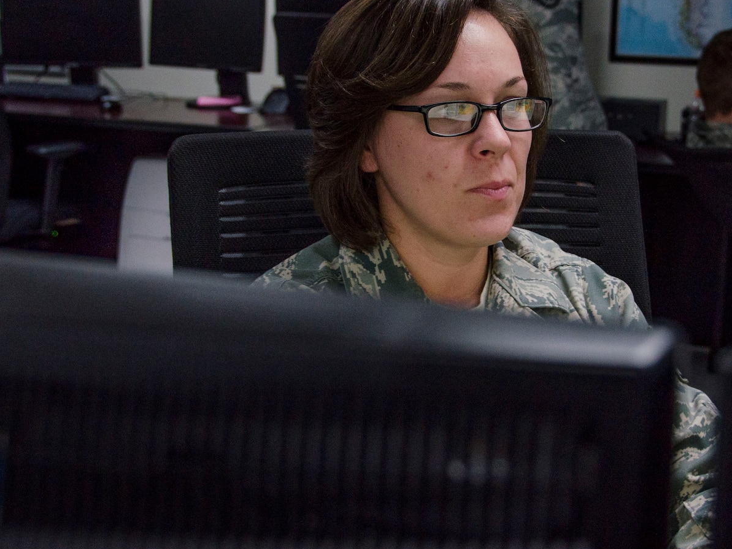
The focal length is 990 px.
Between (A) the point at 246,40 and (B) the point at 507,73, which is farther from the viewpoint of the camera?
(A) the point at 246,40

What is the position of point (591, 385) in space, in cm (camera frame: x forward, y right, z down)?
(25, 6, 3)

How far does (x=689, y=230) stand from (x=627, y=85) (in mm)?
1198

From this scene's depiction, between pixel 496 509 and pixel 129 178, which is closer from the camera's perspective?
pixel 496 509

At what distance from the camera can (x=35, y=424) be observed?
268 millimetres

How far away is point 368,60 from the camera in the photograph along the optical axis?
3.71 ft

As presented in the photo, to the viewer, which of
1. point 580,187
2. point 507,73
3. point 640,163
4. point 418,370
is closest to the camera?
point 418,370

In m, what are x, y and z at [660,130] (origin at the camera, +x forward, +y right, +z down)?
(3.71, 1.12, -0.55)

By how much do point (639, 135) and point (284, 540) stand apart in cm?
328

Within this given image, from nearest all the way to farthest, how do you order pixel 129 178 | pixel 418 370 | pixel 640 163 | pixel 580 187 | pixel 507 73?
pixel 418 370
pixel 507 73
pixel 580 187
pixel 640 163
pixel 129 178

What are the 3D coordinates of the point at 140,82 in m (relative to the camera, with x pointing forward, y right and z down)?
(4.96, -1.10, -0.94)

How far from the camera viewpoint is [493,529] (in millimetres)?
261

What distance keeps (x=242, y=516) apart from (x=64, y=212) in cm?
334

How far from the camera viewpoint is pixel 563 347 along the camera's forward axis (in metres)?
0.25

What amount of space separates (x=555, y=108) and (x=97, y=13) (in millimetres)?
2103

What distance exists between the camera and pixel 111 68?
4.28 metres

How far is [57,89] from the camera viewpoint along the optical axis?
3.87m

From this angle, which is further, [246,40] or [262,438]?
[246,40]

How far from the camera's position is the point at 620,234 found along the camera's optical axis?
1.37 metres

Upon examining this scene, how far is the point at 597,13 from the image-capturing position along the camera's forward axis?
4101 mm

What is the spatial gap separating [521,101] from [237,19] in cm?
282

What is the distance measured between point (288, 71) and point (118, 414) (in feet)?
10.0

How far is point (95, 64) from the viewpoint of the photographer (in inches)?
159
